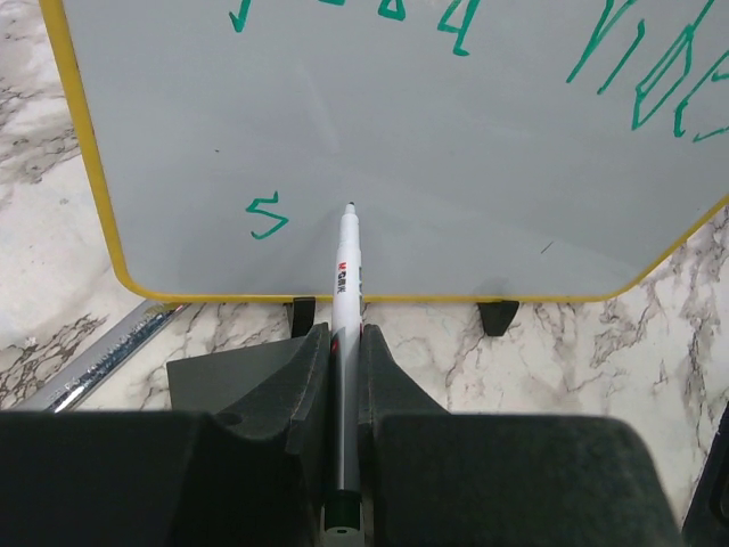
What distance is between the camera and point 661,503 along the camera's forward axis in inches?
1.27

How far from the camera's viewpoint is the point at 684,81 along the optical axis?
0.20 meters

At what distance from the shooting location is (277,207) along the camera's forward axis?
0.22 meters

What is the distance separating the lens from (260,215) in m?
0.22

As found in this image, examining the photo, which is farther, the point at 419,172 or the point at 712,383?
the point at 712,383

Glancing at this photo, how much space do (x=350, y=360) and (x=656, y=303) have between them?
36.4 cm

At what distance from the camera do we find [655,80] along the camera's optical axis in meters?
0.20

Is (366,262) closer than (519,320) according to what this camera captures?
Yes

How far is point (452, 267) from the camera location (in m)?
0.28

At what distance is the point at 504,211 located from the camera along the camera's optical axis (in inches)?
9.64

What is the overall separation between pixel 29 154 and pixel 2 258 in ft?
0.24

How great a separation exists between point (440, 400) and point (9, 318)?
0.855ft

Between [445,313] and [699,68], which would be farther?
[445,313]

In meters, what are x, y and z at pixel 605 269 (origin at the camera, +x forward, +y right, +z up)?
(0.309, 0.165, 0.007)

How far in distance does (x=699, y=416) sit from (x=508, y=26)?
1.158 ft

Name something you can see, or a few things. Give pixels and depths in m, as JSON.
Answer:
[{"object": "white marker", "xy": [347, 268], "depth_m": 0.164}, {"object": "single green character", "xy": [268, 218], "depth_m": 0.222}]

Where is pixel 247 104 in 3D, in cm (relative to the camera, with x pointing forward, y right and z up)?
(17.2, -4.7, 6.8)

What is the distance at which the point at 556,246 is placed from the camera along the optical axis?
0.914 ft
